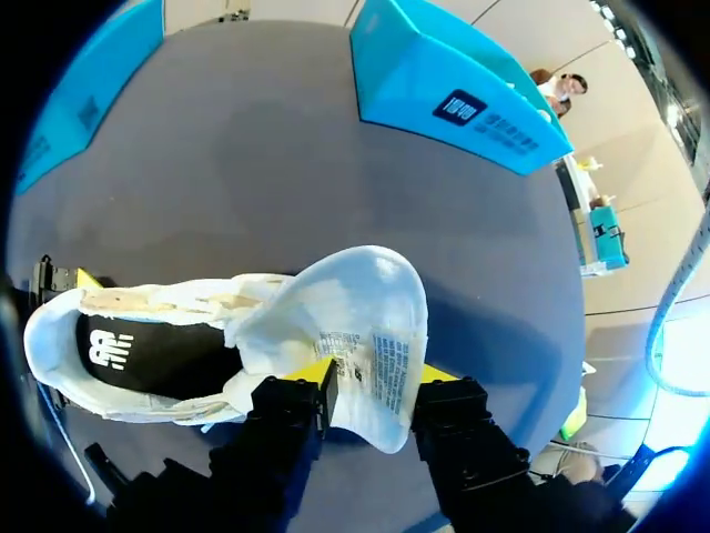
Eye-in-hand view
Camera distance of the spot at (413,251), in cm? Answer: 24.2 centimeters
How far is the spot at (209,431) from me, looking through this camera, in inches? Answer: 5.2 inches
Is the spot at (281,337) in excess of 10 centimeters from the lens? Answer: yes
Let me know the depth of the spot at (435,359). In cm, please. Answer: 23.4 centimeters
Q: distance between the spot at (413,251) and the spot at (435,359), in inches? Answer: 4.7 inches
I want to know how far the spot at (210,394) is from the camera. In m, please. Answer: 0.135 meters
